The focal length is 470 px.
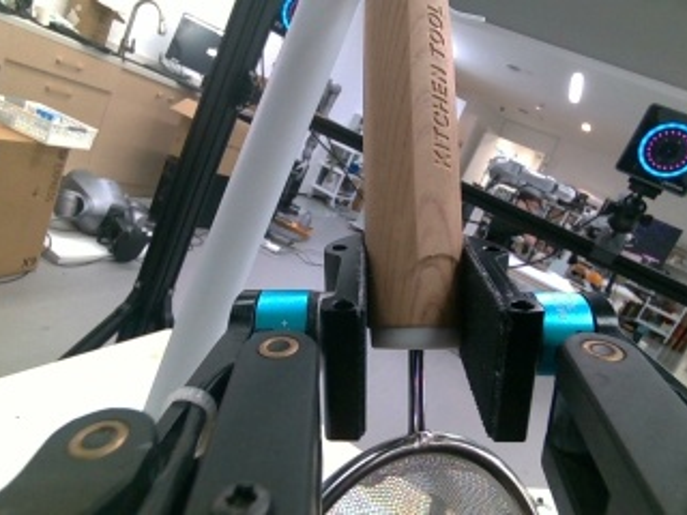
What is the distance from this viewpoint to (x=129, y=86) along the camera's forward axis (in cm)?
281.6

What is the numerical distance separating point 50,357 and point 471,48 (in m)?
5.270

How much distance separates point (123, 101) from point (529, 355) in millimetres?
3192

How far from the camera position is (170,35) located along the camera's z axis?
3364mm

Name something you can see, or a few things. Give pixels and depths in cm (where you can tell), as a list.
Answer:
- handle [408, 162]: 10.7 cm
- mesh [417, 488]

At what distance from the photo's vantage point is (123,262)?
7.492 ft

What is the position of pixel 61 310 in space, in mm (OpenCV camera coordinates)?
(-1024, 192, 1740)

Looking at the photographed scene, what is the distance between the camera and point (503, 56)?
16.986ft

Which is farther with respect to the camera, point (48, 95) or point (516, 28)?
point (516, 28)

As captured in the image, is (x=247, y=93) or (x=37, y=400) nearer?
(x=37, y=400)

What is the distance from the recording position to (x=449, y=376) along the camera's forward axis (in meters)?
2.546

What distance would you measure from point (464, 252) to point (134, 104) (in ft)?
10.522

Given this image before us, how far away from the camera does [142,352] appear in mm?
619

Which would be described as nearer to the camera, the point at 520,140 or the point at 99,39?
the point at 99,39

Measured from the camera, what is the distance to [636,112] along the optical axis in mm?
4700

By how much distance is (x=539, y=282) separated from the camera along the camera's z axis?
2743 mm

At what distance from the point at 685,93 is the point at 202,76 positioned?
4.619 m

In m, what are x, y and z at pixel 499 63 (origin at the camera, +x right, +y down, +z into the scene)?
(1.779, -2.217, 5.211)
